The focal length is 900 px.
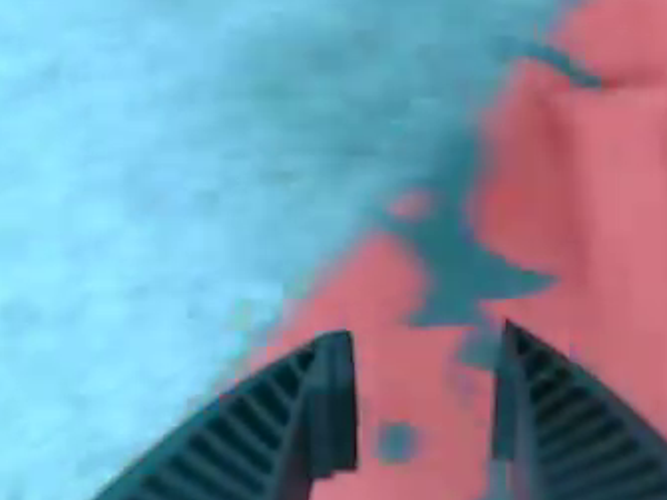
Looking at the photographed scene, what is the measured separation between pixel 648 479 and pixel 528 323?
0.306ft

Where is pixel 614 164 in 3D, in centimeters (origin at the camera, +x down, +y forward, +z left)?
(-1.7, 17.7, -5.7)

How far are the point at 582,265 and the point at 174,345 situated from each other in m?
0.09

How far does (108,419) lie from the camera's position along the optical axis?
0.21 metres

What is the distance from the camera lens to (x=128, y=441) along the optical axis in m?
0.21

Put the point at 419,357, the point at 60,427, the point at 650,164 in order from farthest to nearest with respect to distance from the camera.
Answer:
the point at 60,427, the point at 419,357, the point at 650,164

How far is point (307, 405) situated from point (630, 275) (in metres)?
0.09

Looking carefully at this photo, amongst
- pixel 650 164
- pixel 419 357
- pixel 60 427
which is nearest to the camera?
pixel 650 164

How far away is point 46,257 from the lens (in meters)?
0.22

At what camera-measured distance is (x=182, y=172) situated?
209 millimetres

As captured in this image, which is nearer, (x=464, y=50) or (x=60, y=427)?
(x=464, y=50)

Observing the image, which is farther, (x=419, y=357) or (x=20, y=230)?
(x=20, y=230)

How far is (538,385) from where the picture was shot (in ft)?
0.38

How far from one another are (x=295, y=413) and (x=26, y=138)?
0.434 feet

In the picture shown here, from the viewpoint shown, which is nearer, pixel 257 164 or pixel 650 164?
pixel 650 164

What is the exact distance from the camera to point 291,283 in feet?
0.67

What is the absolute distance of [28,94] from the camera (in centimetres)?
21.7

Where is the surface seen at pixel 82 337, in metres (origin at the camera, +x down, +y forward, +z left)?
(0.020, 0.214, 0.057)

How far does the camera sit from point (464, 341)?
0.19 metres

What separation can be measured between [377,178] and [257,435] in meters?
0.10

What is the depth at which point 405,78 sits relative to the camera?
0.646 feet

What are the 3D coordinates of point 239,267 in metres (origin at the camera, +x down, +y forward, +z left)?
(0.004, 0.206, 0.021)
